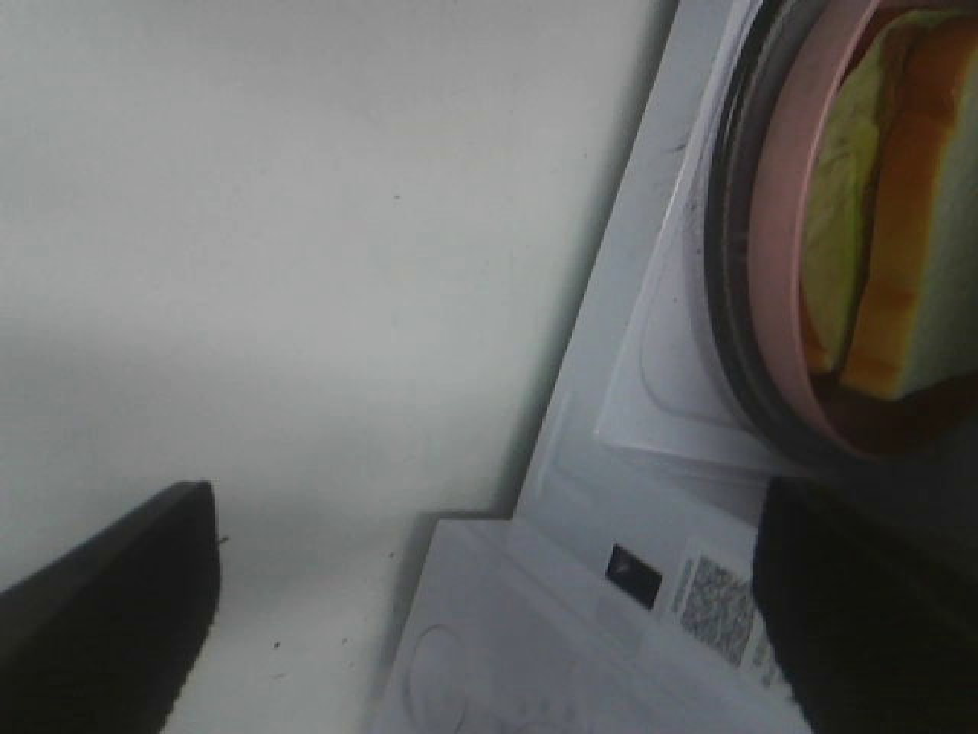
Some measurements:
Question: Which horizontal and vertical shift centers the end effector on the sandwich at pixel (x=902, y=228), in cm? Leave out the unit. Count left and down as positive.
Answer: -15.4, -0.9

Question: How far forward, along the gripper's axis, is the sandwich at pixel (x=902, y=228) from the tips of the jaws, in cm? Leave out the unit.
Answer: 17.2

